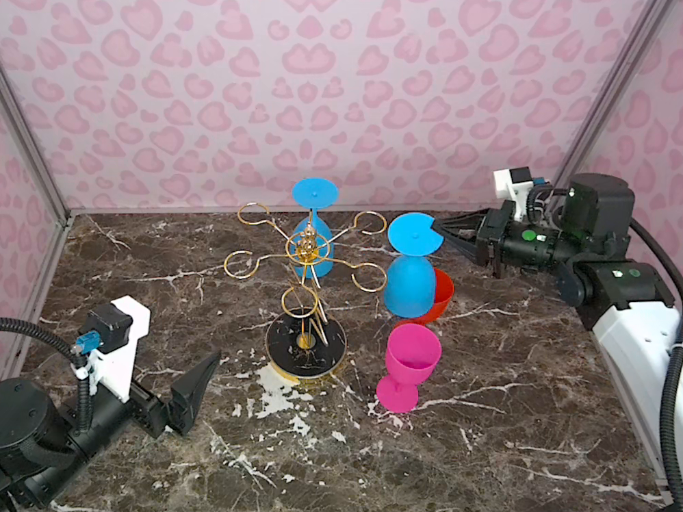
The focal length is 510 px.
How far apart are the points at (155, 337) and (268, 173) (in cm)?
44.8
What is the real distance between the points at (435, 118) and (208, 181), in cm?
52.5
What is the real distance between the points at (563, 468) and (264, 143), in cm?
83.1
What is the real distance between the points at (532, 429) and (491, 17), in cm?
73.5
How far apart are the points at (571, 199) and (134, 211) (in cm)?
95.3
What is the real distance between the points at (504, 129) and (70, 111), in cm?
91.9
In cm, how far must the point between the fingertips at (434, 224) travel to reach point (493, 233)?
10.3
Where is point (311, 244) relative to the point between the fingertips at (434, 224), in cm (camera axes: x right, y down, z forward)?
-17.0, 2.6, 3.9
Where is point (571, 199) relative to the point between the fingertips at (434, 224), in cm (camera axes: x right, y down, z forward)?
11.7, -2.2, -13.3
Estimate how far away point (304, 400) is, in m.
0.929
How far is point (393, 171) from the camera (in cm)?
118.4
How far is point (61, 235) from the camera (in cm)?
122.8
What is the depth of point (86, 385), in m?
0.419
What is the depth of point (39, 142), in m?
1.111
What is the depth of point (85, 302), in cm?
107.0
